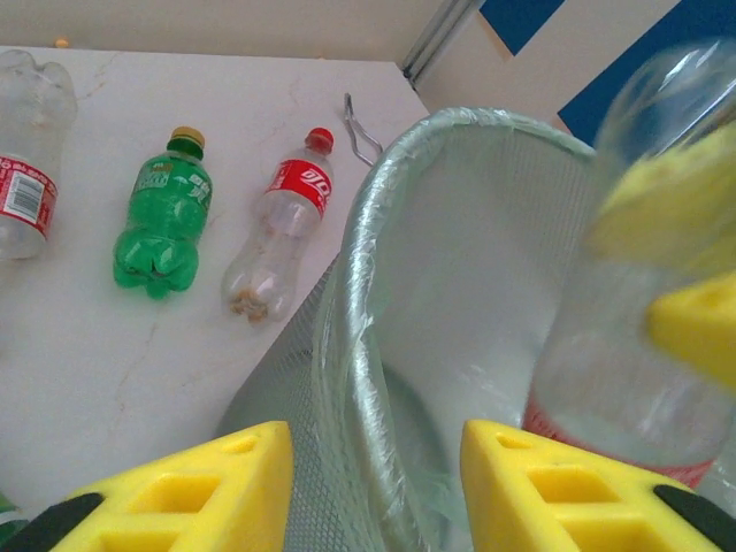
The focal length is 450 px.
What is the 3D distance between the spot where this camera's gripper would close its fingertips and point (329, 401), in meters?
0.028

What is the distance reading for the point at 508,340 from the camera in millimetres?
285

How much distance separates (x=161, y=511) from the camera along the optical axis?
6.8 cm

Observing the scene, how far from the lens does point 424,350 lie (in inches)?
11.11

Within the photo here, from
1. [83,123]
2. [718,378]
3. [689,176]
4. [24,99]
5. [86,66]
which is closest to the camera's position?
[718,378]

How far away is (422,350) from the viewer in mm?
282

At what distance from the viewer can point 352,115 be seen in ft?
2.010

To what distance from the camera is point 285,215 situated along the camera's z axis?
40.7 centimetres

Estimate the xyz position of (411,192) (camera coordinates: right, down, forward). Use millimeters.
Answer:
(18, -35, 190)

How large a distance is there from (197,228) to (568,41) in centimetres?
56.4

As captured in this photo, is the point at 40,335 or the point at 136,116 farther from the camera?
the point at 136,116

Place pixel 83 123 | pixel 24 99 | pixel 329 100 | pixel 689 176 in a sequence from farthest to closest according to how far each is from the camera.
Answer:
pixel 329 100, pixel 83 123, pixel 24 99, pixel 689 176

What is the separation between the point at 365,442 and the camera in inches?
4.00

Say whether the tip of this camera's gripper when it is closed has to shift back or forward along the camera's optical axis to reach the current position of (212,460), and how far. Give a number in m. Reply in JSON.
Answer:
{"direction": "back", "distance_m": 0.020}

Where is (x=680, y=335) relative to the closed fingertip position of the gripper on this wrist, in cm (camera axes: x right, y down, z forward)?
(7.7, -2.0, 1.9)

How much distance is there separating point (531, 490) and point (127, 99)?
0.509 m

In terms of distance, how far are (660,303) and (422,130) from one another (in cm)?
10.0

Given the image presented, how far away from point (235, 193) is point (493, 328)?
301 mm

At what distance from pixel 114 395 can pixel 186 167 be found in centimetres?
18.5

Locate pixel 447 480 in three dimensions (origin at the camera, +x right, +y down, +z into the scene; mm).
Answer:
(51, 131, 287)

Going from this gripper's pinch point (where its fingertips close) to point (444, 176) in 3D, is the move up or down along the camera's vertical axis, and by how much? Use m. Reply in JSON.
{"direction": "up", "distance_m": 0.081}

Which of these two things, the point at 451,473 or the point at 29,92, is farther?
the point at 29,92

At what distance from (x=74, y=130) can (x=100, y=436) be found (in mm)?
271

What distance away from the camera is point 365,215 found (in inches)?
5.30

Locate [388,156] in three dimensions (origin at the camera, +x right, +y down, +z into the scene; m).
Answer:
(0.007, -0.041, 0.155)

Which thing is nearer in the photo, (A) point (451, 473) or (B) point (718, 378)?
(B) point (718, 378)

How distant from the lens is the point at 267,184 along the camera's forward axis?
1.594 feet
